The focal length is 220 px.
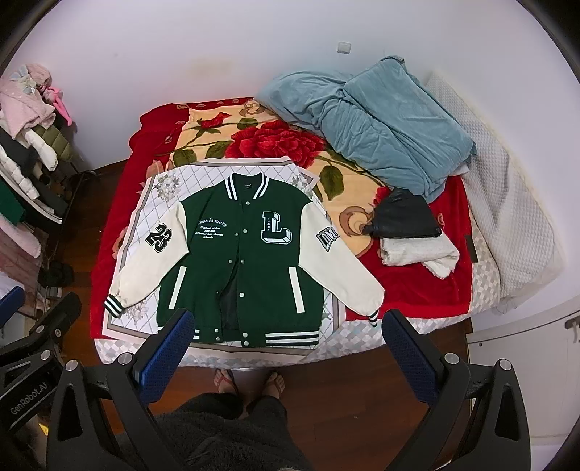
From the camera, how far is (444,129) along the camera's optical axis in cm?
85.0

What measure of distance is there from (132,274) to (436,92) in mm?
2242

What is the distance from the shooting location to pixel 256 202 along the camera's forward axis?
91.9 centimetres

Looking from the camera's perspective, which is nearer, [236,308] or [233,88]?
[236,308]

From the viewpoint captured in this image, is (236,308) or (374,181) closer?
(236,308)

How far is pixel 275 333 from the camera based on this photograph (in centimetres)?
65.6

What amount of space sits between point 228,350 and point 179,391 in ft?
2.431

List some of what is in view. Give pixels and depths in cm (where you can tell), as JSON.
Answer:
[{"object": "blanket", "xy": [261, 145], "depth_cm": 115.1}, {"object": "wall", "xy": [218, 44]}, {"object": "quilt", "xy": [381, 130], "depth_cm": 98.1}]

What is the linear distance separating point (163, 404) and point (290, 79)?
6.821 feet

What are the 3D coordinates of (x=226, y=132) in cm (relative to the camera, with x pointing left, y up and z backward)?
(35.6, 68.9, -122.9)

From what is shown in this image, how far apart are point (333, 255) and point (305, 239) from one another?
0.393 feet

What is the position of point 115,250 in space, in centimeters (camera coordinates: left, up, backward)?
(77.9, -3.5, -81.9)

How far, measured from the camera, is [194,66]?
1.102 m

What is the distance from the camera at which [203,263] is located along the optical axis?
0.770m

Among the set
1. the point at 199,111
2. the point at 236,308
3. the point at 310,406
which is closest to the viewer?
the point at 236,308

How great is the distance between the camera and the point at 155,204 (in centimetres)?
94.7

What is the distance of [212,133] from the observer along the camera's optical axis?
1.225 meters

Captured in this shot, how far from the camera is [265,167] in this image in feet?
3.405
